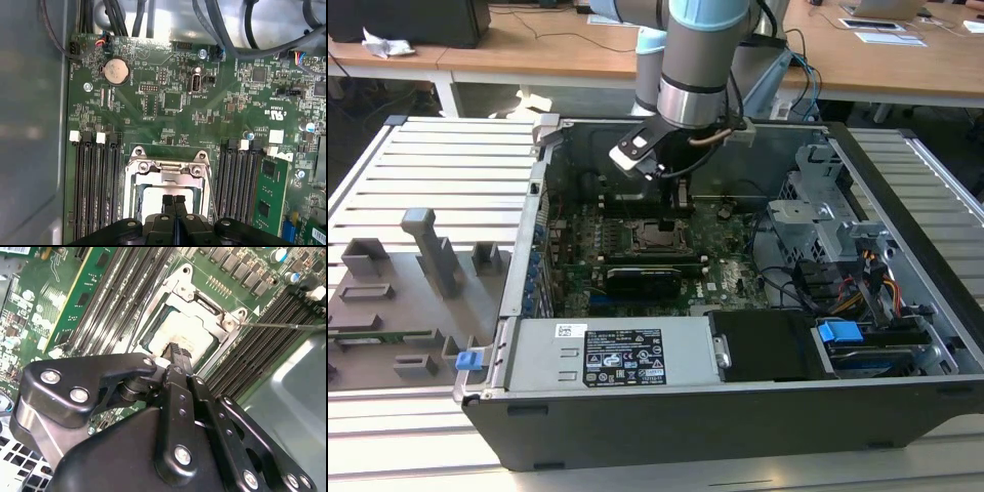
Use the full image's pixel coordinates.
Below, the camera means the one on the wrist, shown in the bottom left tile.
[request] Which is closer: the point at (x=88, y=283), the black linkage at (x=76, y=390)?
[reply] The black linkage at (x=76, y=390)
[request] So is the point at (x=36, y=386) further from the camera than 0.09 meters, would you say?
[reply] No
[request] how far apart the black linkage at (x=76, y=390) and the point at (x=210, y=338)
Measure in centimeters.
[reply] About 12 centimeters
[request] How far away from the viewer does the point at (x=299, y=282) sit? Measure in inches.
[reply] About 6 inches
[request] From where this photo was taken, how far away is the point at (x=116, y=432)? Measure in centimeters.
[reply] About 7 centimeters
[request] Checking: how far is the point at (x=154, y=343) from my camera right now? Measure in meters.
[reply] About 0.17 meters
